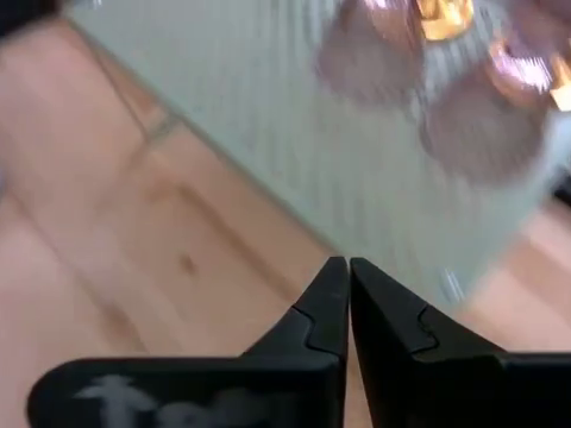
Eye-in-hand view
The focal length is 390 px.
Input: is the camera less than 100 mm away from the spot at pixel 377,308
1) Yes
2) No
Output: 1)
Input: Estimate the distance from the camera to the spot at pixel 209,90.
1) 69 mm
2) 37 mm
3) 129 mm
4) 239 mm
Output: 4)
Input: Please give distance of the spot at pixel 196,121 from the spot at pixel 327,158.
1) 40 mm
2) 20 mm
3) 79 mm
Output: 3)
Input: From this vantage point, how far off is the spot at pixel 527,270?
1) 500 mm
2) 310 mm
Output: 2)
